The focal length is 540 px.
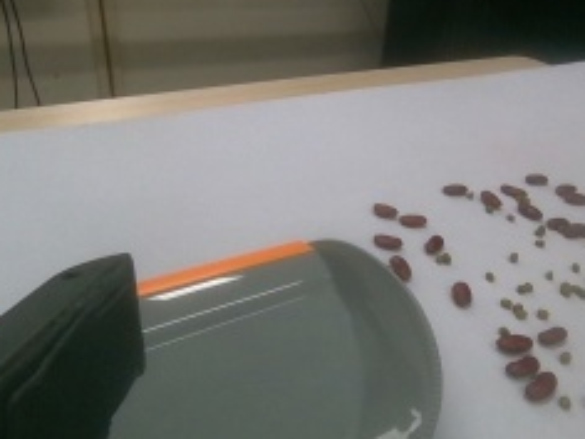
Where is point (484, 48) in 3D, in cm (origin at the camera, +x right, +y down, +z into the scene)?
(47.2, -41.9, 129.8)

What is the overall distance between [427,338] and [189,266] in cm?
12.2

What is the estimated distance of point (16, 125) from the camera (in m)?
0.428

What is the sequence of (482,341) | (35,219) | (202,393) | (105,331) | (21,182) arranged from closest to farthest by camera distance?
(105,331), (202,393), (482,341), (35,219), (21,182)

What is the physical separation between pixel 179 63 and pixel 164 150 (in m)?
1.240

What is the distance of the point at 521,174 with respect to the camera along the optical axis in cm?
36.4

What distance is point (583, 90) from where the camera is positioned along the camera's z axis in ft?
1.794

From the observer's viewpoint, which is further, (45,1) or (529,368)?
(45,1)

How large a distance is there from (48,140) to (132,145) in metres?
0.053

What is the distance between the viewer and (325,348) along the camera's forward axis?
0.213 m

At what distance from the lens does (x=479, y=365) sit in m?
0.211

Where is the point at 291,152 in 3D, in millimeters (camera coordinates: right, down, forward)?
(0, -45, 369)

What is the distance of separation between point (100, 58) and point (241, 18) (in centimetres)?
40.5

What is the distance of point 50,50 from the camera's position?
1319mm

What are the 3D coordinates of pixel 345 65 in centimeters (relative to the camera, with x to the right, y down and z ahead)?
(18.2, -51.3, 180.7)

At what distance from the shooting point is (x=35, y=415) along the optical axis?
6.3 cm

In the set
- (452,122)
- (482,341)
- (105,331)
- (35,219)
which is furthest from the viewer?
(452,122)

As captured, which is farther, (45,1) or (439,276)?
(45,1)

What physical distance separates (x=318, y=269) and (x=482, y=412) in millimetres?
96

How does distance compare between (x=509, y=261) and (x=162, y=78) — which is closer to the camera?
(x=509, y=261)

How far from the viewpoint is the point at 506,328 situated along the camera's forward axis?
0.227 meters

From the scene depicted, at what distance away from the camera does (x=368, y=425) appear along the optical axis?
0.602 ft

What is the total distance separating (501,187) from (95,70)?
4.206 feet
